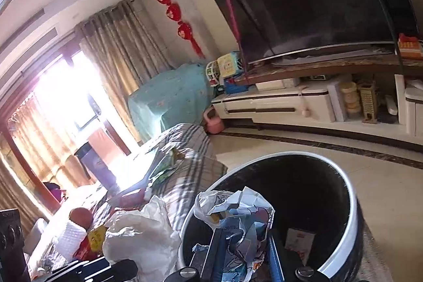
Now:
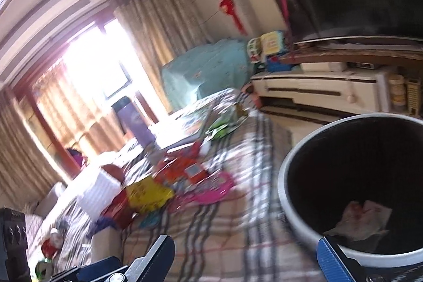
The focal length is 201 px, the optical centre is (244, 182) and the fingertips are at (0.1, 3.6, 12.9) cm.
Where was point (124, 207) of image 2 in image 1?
[88, 251]
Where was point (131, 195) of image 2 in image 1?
[91, 241]
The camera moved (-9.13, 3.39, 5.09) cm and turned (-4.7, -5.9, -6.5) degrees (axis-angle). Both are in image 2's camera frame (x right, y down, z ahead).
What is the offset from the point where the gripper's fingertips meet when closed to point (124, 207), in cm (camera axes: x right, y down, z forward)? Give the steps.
In image 1: (88, 251)
Lens distortion: too large to triangulate
Depth ≈ 25.7 cm
Right of the camera ≈ -17.6 cm
Down from the camera ≈ 3.6 cm
Offset = (right, down, depth) - fingertips = (-17.6, 3.6, 25.7) - (0.1, 3.6, 12.9) = (-17.7, 0.0, 12.8) cm
Is that point where the fingertips would close? no
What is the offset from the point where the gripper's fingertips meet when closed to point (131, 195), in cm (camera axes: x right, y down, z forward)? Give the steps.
In image 1: (91, 241)
Lens distortion: too large to triangulate
Depth ≈ 25.5 cm
Right of the camera ≈ -16.1 cm
Down from the camera ≈ 1.8 cm
Offset = (right, down, depth) - fingertips = (-16.1, 1.8, 25.5) - (0.1, 3.6, 12.9) = (-16.2, -1.8, 12.6) cm
Is that point where the fingertips would close? no
